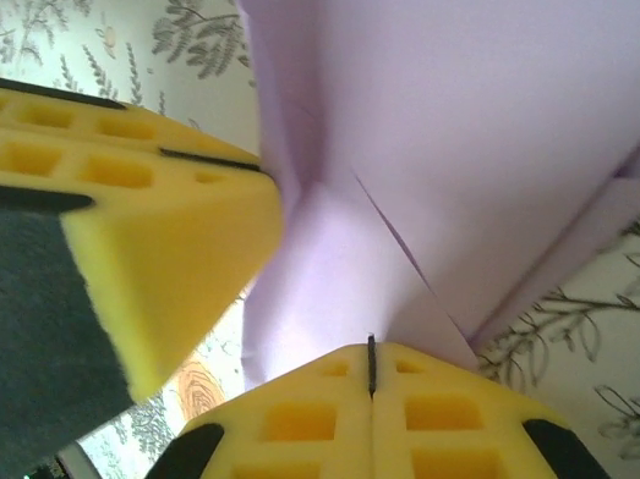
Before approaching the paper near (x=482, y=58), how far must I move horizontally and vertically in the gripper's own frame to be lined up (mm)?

It's 18 mm to the right and 58 mm up.

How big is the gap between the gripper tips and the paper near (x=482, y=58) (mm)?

The paper near (x=482, y=58) is 61 mm away.

